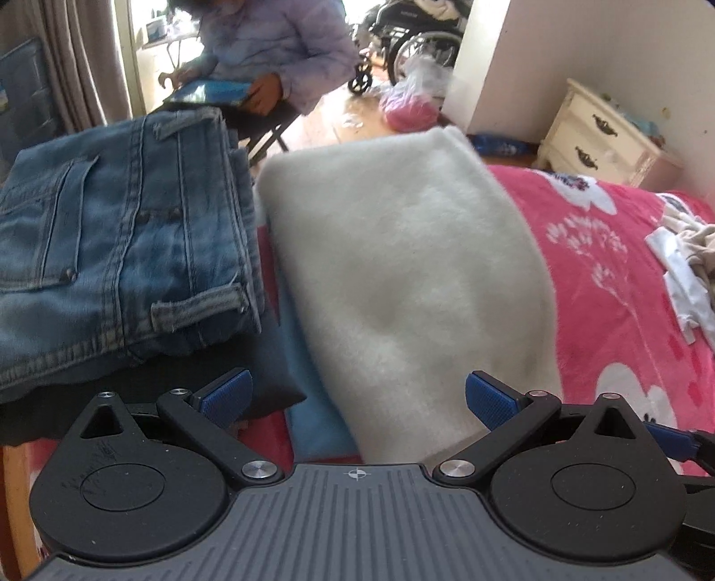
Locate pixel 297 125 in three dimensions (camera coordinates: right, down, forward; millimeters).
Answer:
(-290, -794, 1414)

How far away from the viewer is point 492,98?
1247mm

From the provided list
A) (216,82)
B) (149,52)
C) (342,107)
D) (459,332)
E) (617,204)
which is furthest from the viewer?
(342,107)

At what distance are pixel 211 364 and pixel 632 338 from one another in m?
0.465

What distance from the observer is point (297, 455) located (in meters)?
0.208

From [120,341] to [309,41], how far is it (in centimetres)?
85.0

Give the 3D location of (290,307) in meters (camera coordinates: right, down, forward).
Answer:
(-0.051, 0.009, 0.247)

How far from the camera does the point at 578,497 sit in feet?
0.147

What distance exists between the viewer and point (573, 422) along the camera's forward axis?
78 millimetres

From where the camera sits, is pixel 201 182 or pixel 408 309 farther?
pixel 408 309

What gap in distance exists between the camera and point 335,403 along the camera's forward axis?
218 mm

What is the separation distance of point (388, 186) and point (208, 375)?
206mm

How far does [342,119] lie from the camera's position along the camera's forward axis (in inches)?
57.92

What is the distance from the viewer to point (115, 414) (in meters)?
0.069

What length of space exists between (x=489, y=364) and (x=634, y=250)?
449mm

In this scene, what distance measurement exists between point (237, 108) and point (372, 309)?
658 millimetres

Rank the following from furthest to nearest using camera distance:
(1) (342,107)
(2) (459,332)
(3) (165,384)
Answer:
(1) (342,107) → (2) (459,332) → (3) (165,384)

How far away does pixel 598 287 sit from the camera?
0.358 meters

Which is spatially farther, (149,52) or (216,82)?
(149,52)

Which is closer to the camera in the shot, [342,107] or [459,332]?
[459,332]

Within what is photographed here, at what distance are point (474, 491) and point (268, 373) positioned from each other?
0.147 metres

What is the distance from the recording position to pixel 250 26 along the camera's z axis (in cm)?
60.0

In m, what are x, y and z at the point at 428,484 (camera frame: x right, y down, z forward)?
(0.014, 0.037, 0.057)
